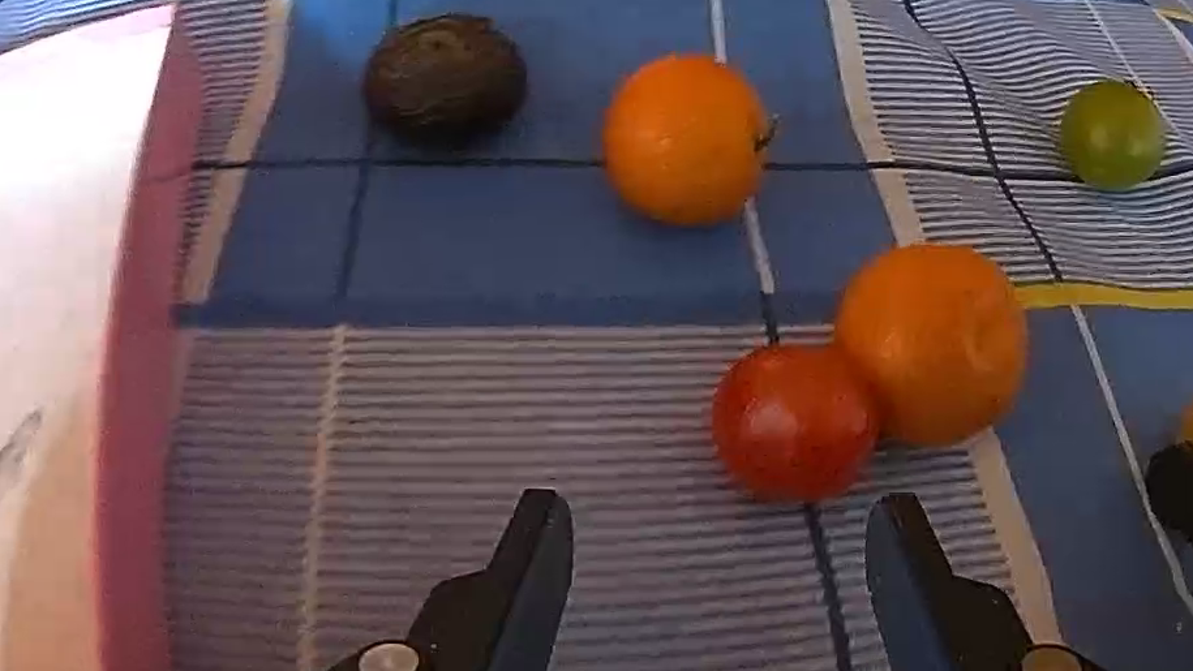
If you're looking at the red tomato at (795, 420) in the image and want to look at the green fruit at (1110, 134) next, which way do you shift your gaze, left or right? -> right
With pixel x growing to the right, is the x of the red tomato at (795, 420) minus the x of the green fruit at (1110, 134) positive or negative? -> negative
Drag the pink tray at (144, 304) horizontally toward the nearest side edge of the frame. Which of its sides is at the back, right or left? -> right
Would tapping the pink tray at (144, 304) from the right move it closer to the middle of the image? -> no
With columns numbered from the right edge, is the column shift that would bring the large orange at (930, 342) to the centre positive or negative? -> positive
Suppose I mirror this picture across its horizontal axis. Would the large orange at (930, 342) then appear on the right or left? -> right
